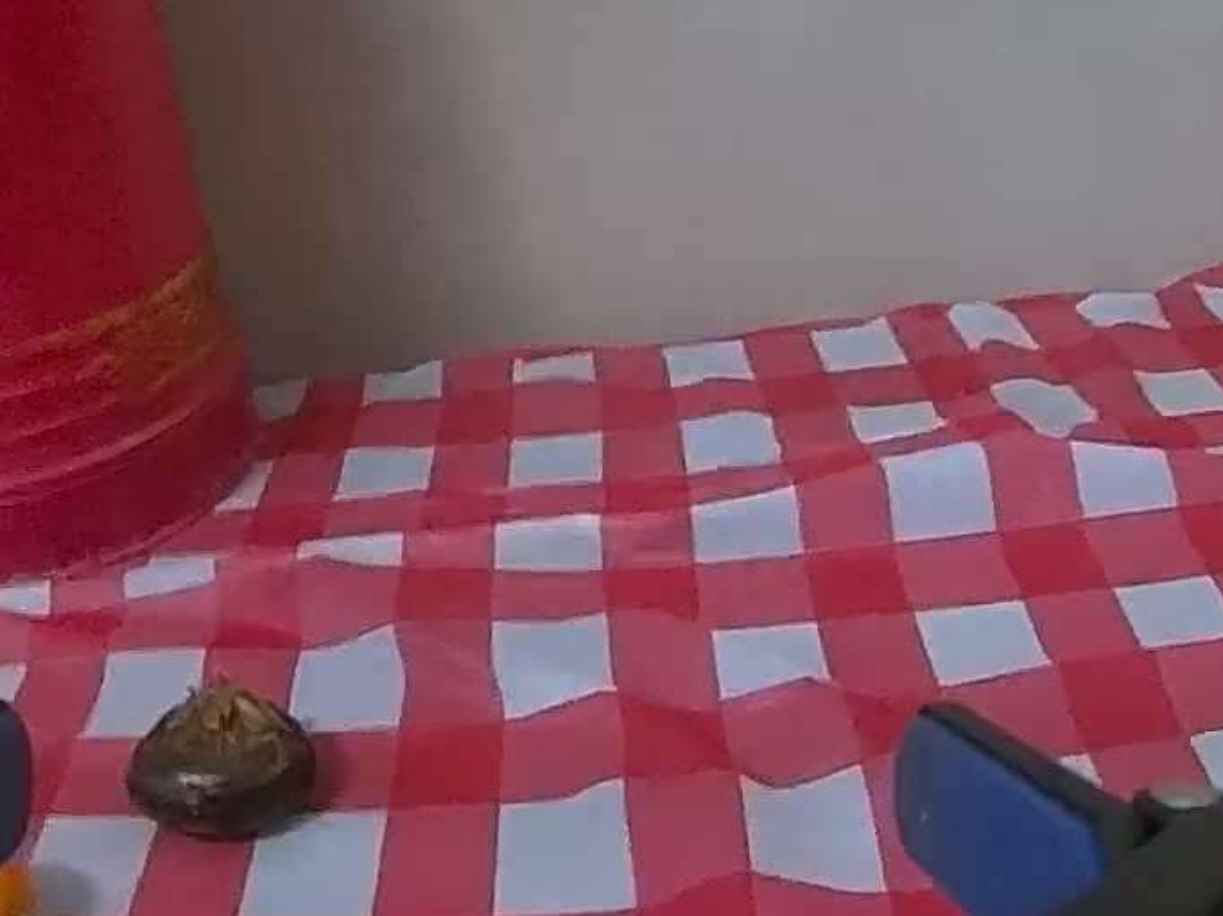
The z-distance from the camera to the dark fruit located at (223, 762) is 29 centimeters.
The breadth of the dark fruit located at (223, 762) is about 4 centimeters.
